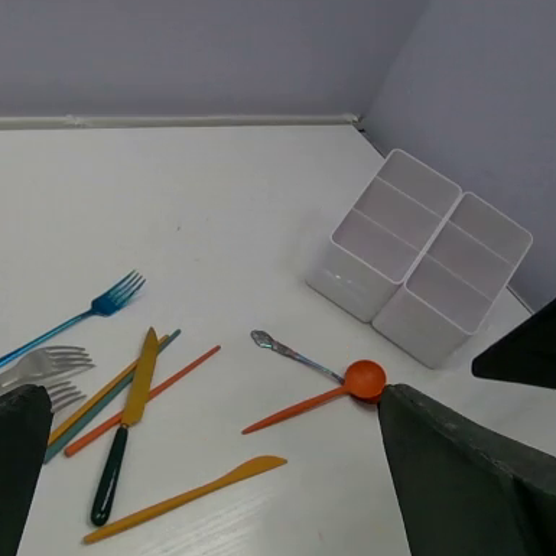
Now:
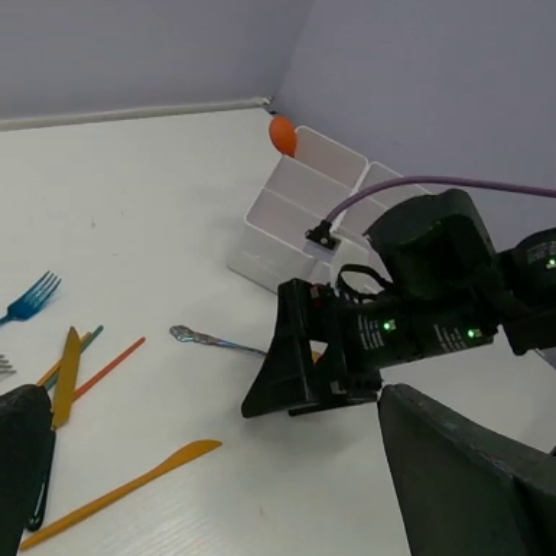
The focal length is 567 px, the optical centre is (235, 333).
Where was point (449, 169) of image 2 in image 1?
[543, 205]
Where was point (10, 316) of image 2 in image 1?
[94, 311]
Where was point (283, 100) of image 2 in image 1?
[374, 118]
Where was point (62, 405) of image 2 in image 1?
[136, 404]
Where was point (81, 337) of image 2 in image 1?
[159, 338]
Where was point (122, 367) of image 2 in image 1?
[195, 373]
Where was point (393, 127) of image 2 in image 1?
[487, 157]
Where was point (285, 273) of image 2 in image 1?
[364, 296]
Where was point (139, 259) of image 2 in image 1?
[220, 266]
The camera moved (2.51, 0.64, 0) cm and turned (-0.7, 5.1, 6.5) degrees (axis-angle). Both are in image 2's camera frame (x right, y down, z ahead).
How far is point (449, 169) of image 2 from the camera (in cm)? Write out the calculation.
In image 1: (543, 205)
Lens distortion: small
Without the rotation = (543, 205) rotated by (0.7, -5.1, -6.5) degrees = (466, 173)
Parallax in x = 466 − 449 = 17 px
Pixels from centre = 466 − 235 = 231 px
Depth = (focal length × move right − pixels from centre × move ahead) / parallax = (567 × 2.51 − 231 × 0) / 17 = (1423.17 − 0) / 17 = 1423.17 / 17 = 83.7 cm
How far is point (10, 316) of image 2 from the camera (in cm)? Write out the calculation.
In image 1: (94, 311)
Lens distortion: small
Without the rotation = (94, 311) rotated by (0.7, -5.1, -6.5) degrees = (37, 323)
Parallax in x = 37 − 10 = 27 px
Pixels from centre = 37 − 235 = -198 px
Depth = (focal length × move right − pixels from centre × move ahead) / parallax = (567 × 2.51 − (-198) × 0) / 27 = (1423.17 − 0) / 27 = 1423.17 / 27 = 52.7 cm
